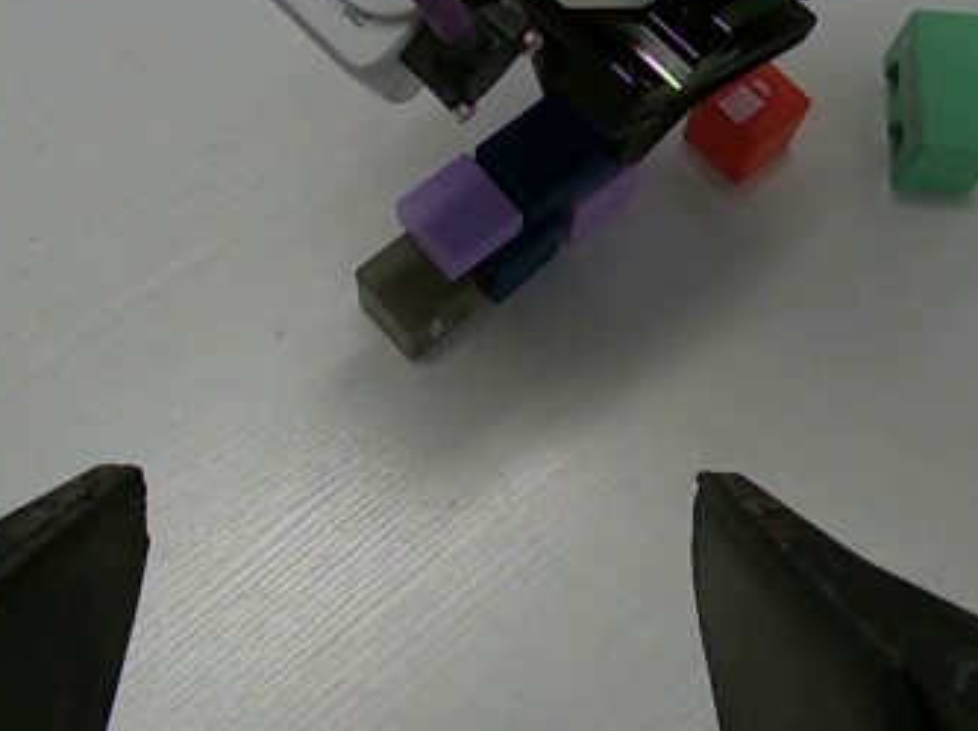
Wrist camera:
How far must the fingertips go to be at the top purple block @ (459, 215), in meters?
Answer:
Looks like 0.233 m.
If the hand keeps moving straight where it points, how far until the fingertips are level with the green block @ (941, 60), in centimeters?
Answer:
Close to 26.6 cm.
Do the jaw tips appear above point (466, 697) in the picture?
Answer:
Yes.
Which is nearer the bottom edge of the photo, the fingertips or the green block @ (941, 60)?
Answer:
The fingertips are closer to the bottom edge than the green block @ (941, 60).
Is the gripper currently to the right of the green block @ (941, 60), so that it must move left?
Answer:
No.
